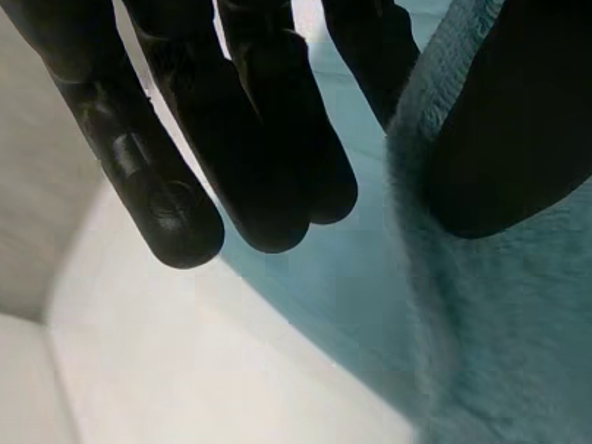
1. Camera-wise, pixel (355,116) or pixel (349,271), which is closer?
Pixel (349,271)
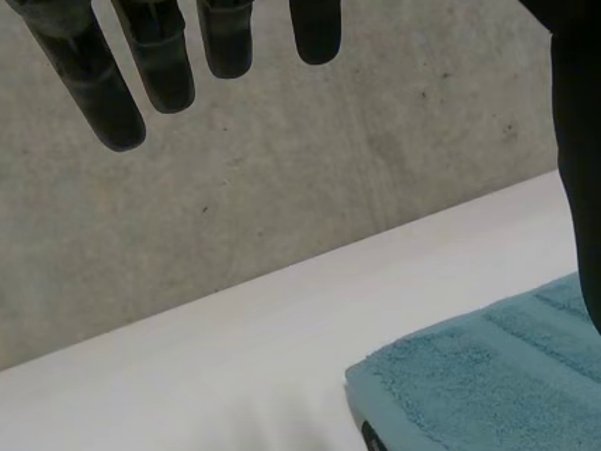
2. Camera-wise, pixel (443,30) or pixel (129,385), which is closer?
Pixel (129,385)
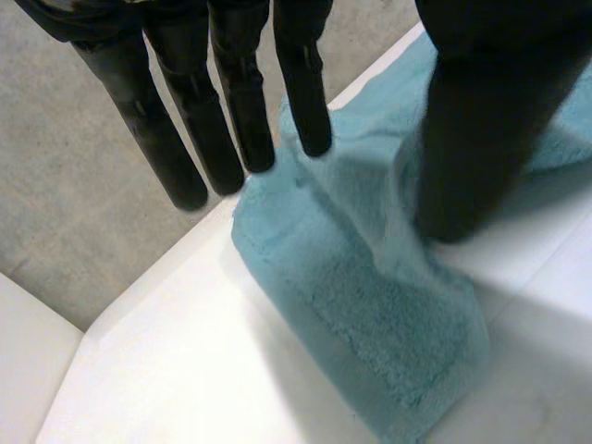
3. Camera-wise, pixel (121,243) or pixel (125,338), which is closer?
Pixel (125,338)
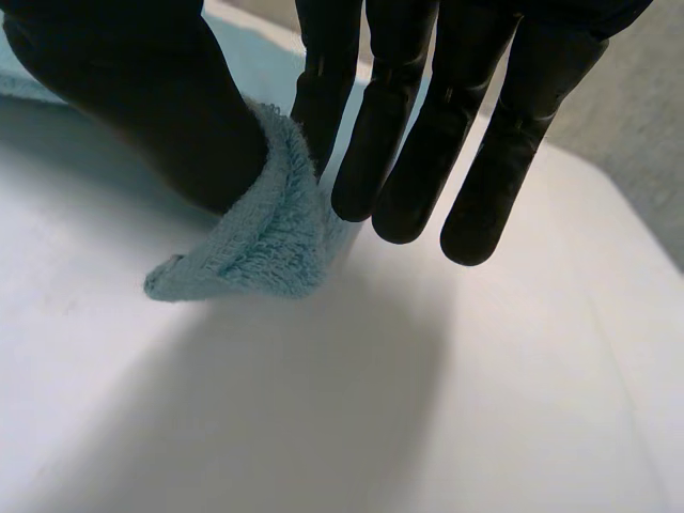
4. Camera-wise, pixel (656,51) or pixel (525,426), which is closer?
Pixel (525,426)
